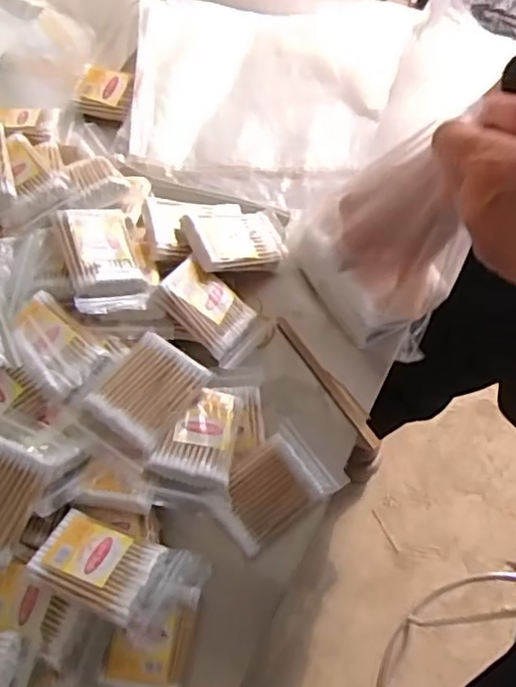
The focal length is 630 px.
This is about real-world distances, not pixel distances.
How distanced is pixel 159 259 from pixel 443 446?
1.896 ft

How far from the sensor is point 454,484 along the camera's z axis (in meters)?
0.89

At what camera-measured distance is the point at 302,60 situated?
626mm

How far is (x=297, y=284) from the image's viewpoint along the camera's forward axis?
54.1cm

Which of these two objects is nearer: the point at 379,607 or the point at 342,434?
the point at 342,434

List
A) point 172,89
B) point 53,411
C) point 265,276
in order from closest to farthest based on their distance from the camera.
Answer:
point 53,411
point 265,276
point 172,89

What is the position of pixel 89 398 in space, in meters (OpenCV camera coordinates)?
(-0.113, 0.037, 0.423)

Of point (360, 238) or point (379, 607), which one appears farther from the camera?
point (379, 607)

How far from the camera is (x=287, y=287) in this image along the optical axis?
1.771 ft

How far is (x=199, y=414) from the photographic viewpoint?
1.458ft

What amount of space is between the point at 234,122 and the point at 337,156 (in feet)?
0.34

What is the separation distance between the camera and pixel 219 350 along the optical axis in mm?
480

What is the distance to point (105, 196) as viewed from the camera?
0.51 m

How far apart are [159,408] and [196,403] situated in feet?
0.10

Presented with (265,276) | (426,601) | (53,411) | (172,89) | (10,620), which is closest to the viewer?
(10,620)

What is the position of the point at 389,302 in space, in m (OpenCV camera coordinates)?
(0.097, -0.030, 0.472)

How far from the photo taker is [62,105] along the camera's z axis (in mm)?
613

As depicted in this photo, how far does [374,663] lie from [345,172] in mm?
599

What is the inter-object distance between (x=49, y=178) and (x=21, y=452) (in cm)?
22.2

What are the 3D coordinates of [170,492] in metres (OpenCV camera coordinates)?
(-0.058, 0.099, 0.415)

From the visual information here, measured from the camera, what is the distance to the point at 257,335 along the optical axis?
0.51m

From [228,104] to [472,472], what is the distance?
597mm
